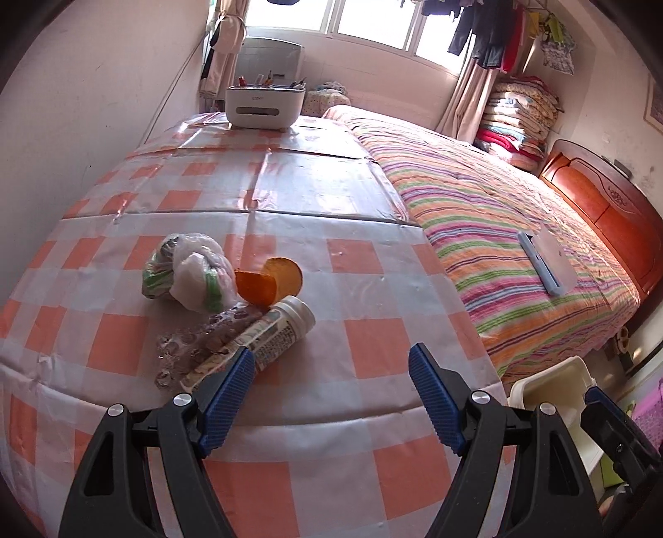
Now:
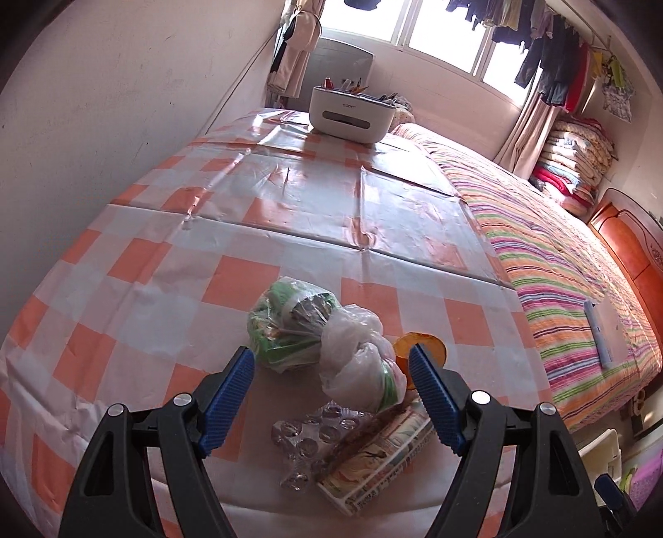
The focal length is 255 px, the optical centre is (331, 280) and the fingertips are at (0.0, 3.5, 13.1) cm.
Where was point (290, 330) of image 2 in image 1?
[161, 263]
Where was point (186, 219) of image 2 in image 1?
[116, 217]
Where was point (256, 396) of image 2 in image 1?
[152, 323]
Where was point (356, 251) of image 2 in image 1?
[245, 214]
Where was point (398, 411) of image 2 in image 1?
[250, 321]
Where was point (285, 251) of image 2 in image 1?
[186, 224]
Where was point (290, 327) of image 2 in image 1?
[162, 261]
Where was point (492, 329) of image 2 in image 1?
[382, 259]
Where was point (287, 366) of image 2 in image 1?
[161, 289]
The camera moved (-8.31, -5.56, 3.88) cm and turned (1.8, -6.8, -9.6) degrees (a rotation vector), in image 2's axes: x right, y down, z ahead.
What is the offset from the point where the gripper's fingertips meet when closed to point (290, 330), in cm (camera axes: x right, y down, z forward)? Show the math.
In image 1: (161, 263)
Lens distortion: too large to triangulate
Depth: about 13.9 cm
Right of the camera = (x - centre x) * depth / focal length = (290 - 331) * 13.9 / 255 = -2.2 cm
Down from the camera = (y - centre y) * depth / focal length = (330 - 280) * 13.9 / 255 = 2.7 cm
Offset = (right, down, depth) - fingertips = (-2.2, 2.7, 13.9) - (0.0, 3.5, 13.1) = (-2.2, -0.8, 0.8) cm
Would closing now pinch that exact spot? maybe
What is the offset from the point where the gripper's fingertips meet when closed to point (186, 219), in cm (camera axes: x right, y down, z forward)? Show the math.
In image 1: (116, 217)
Lens distortion: too large to triangulate
Depth: about 24.6 cm
Right of the camera: about -16.2 cm
Down from the camera: about -6.9 cm
Offset = (right, down, depth) - fingertips = (-16.2, -6.9, 24.6) - (0.0, 3.5, 13.1) = (-16.2, -10.4, 11.5) cm
Would closing now pinch that exact spot? no
